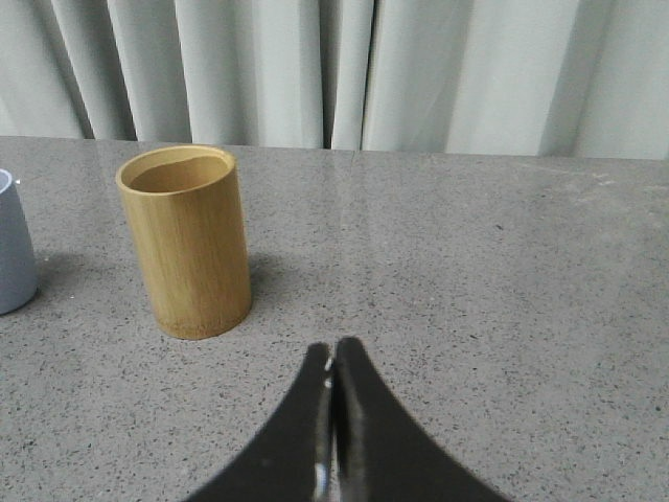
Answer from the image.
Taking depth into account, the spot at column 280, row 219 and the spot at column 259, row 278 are 10.7 cm apart.
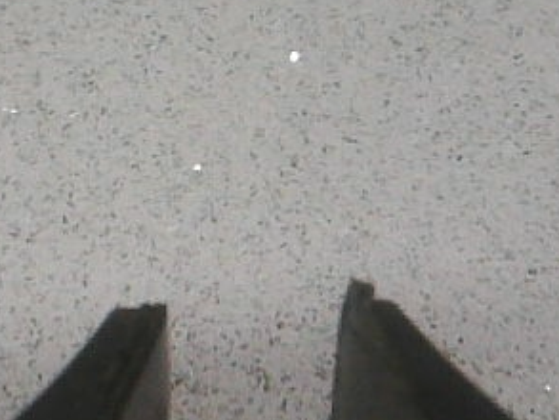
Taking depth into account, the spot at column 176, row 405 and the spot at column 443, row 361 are 22.6 cm apart.
